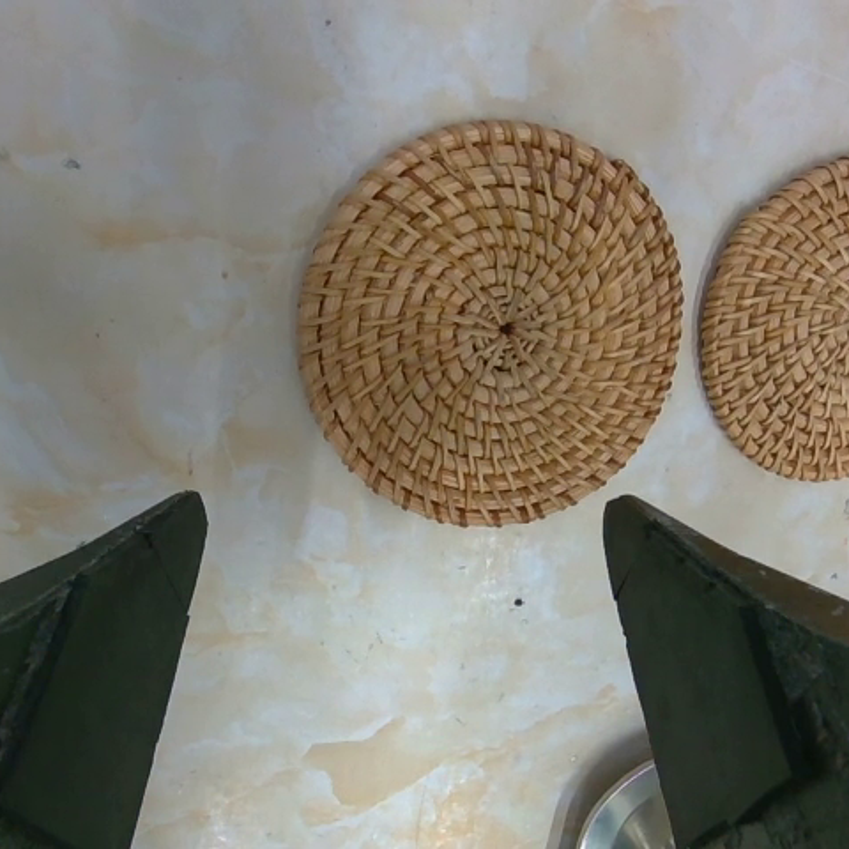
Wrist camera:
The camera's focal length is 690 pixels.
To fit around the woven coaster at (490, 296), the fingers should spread 10.5 centimeters.
